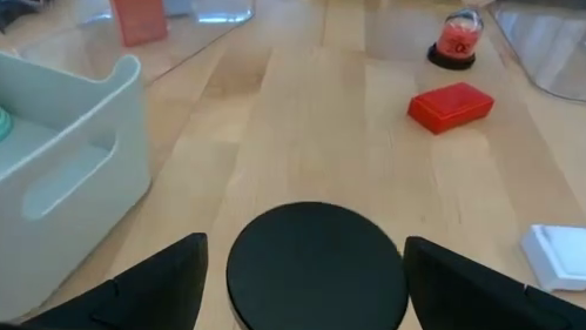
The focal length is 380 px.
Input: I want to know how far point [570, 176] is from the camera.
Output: Point [570, 176] sits about 28.4 centimeters away.
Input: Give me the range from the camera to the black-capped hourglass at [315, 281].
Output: Looks like 9.3 centimeters.
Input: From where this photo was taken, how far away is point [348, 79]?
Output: That's 36.2 centimeters.
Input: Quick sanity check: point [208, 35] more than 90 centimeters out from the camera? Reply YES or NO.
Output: NO
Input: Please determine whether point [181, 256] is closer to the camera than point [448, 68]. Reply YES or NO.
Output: YES
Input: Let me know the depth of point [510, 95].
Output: 36.1 centimeters or so.
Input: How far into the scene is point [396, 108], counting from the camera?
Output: 33.2 centimeters.
